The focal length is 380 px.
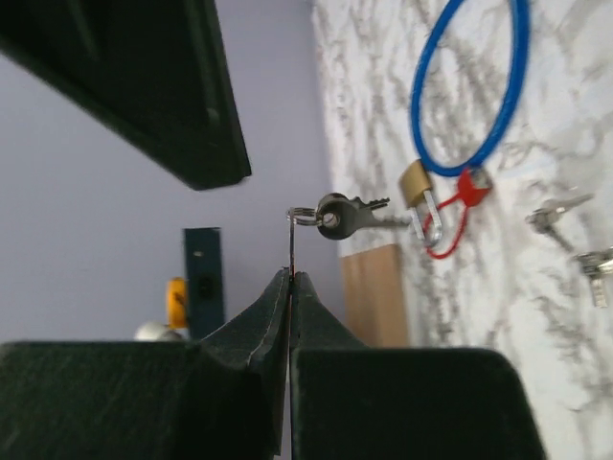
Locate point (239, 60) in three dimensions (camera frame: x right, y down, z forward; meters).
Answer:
(-0.156, -0.392, 0.842)

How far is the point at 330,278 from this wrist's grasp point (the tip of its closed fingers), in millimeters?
666

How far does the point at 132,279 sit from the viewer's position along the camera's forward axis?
2.250 feet

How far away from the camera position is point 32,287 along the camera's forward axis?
2.104 ft

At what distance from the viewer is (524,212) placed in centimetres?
35.0

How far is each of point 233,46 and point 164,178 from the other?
0.351 metres

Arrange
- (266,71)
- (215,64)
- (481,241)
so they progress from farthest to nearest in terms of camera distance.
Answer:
(266,71) → (481,241) → (215,64)

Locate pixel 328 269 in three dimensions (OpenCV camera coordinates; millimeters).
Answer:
(41, 76, 810)

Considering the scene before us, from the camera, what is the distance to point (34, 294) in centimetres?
64.1

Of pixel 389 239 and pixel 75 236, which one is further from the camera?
pixel 75 236

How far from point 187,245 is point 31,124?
50.1 cm

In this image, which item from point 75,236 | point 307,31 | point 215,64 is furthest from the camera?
point 307,31

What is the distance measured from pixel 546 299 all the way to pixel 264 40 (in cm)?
80.9

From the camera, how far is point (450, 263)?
0.456 meters

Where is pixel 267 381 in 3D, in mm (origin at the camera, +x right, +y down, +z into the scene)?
(-6, 22, 55)

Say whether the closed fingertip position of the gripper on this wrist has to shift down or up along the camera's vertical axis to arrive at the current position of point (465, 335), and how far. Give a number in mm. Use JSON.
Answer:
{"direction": "down", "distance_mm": 100}

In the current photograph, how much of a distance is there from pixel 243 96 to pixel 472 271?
62.9cm

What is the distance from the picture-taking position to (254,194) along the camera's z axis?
79.0 cm

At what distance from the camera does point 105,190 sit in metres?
0.701

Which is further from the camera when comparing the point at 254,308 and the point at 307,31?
the point at 307,31

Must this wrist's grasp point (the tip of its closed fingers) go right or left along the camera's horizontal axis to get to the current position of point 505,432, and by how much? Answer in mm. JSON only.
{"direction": "right", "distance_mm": 22}

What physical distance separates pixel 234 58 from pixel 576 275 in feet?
2.582

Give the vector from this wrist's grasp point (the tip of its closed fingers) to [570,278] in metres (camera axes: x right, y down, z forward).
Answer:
(0.224, 0.018, 0.160)

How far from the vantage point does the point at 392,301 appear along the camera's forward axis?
0.576 meters

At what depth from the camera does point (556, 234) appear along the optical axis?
0.320 metres

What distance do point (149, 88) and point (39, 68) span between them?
0.020 meters

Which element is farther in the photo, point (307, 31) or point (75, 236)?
point (307, 31)
